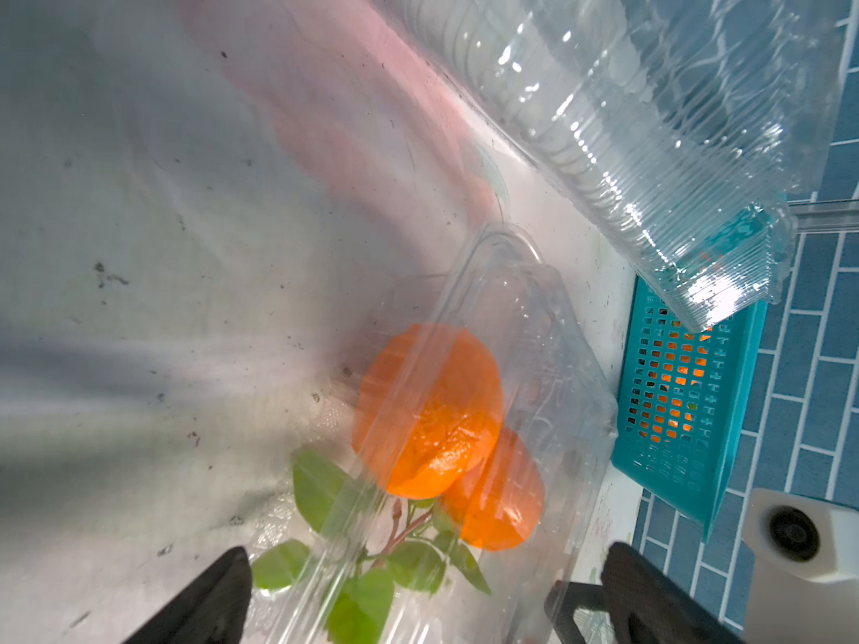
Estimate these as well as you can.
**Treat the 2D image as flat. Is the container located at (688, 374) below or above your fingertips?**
above

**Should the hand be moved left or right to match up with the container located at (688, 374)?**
right

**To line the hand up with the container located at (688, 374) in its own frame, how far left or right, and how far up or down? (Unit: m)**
0.264 right and 0.104 down

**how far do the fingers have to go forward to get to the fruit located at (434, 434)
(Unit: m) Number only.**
0.038

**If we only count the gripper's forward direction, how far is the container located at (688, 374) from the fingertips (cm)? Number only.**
25.0

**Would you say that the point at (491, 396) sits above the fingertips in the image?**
yes

